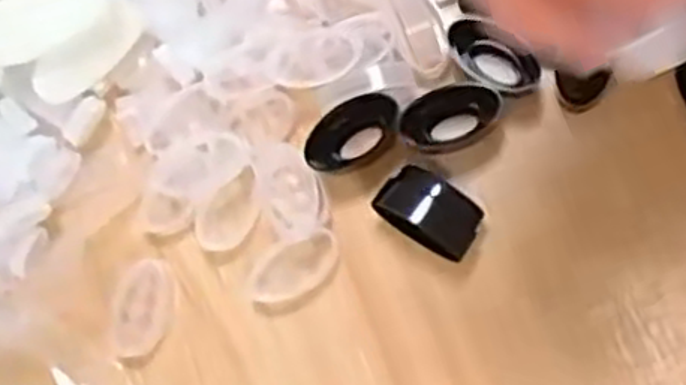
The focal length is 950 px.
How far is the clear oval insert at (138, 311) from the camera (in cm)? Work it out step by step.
Edges: (146, 258), (138, 363)
Physical size ≈ 3.5 cm
Size in pixels = √((146 - 138)² + (363 - 258)²) = 105 px
Distance = focal length · physical size / size in pixels = 950 · 3.5 / 105 = 31.7 cm
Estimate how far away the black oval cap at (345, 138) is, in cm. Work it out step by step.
Edges: (305, 159), (399, 106)
Physical size ≈ 3.7 cm
Size in pixels = √((399 - 305)² + (159 - 106)²) = 108 px
Distance = focal length · physical size / size in pixels = 950 · 3.7 / 108 = 32.5 cm
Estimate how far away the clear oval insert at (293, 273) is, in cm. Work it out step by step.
Edges: (248, 286), (338, 255)
Physical size ≈ 3.2 cm
Size in pixels = √((338 - 248)² + (286 - 255)²) = 95 px
Distance = focal length · physical size / size in pixels = 950 · 3.2 / 95 = 32.0 cm
